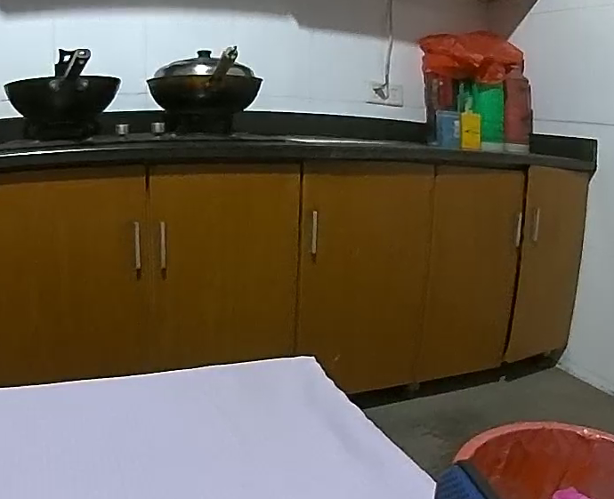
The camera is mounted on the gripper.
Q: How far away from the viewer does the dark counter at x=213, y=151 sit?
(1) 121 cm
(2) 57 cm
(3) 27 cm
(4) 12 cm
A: 1
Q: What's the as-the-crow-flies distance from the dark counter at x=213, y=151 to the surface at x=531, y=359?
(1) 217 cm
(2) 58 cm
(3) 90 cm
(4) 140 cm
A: 4
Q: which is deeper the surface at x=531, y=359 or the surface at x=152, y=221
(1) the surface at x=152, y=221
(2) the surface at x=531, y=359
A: 2
